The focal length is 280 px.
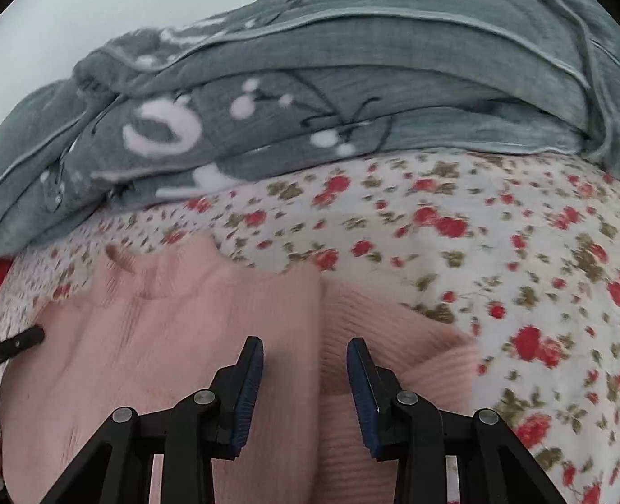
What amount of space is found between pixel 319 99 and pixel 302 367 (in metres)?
0.205

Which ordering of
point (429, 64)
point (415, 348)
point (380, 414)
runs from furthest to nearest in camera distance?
point (429, 64), point (415, 348), point (380, 414)

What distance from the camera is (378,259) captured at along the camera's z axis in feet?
0.552

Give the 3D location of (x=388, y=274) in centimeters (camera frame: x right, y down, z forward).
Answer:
(4.6, 1.3, 15.8)

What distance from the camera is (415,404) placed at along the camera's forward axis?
0.069 metres

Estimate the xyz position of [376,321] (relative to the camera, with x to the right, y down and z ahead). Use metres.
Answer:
(0.030, 0.031, 0.121)

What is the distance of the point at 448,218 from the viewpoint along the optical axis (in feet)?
0.569

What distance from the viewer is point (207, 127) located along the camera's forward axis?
0.231m

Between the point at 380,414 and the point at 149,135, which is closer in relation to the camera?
the point at 380,414

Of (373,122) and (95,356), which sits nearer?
(95,356)

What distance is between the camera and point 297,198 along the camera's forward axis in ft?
0.747

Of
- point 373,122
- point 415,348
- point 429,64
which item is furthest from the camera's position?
point 373,122

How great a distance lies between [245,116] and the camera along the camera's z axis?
22.4 centimetres

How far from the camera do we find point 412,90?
7.72 inches

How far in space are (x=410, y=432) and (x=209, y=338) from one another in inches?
4.43

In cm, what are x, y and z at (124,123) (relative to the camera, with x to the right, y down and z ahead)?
(-19.9, -14.5, 23.1)

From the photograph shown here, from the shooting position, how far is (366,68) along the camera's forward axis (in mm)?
188

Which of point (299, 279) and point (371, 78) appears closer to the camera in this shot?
point (299, 279)

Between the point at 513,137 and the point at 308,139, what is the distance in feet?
0.646

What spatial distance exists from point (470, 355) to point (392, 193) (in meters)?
0.140

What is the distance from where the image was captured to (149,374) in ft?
0.435

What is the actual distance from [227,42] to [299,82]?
0.091 m

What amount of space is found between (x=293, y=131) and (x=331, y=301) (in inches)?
6.63
